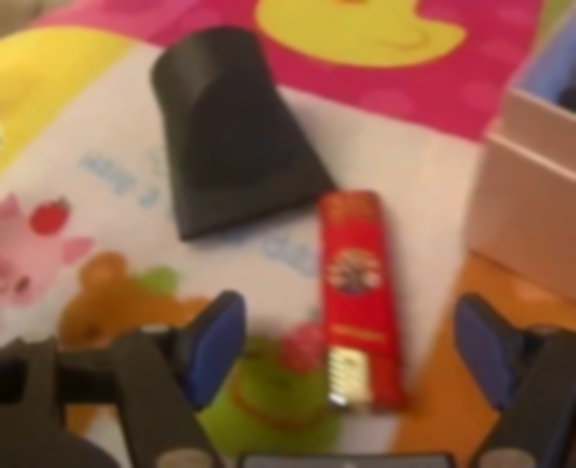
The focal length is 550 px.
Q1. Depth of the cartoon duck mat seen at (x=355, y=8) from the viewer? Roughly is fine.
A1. I'd say 29 centimeters.

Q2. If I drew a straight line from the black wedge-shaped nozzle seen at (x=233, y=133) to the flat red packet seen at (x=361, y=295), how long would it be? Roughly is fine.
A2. My estimate is 7 centimeters.

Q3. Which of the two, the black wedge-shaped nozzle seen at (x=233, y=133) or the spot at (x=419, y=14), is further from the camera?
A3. The spot at (x=419, y=14) sits farther back.

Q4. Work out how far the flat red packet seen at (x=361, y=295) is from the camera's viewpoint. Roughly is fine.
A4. Roughly 16 centimeters from the viewpoint.

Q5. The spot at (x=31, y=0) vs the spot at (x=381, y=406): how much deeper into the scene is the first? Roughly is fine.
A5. 42 centimeters.

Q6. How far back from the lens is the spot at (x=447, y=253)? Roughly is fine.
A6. It's about 18 centimeters away.

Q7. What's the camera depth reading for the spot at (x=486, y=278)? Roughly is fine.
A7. About 17 centimeters from the camera.

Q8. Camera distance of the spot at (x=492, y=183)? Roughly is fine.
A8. I'd say 15 centimeters.

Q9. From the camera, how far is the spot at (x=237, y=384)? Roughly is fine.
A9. Roughly 16 centimeters from the viewpoint.

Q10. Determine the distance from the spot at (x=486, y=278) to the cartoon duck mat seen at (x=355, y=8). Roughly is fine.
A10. I'd say 18 centimeters.

